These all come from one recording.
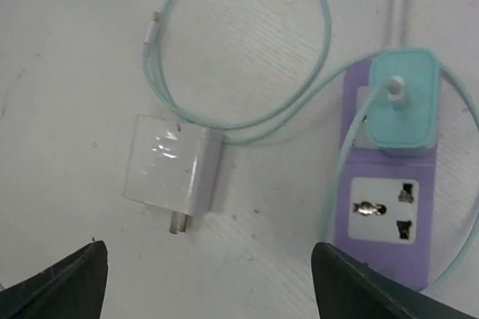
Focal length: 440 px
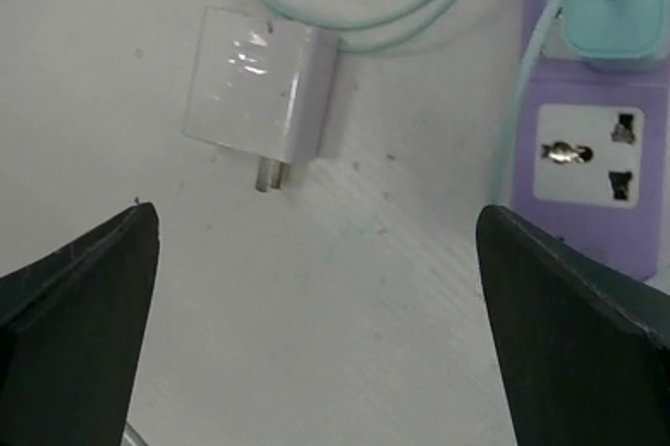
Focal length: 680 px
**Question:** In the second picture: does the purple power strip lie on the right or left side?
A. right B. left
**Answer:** A.

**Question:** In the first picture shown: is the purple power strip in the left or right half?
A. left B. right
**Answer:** B.

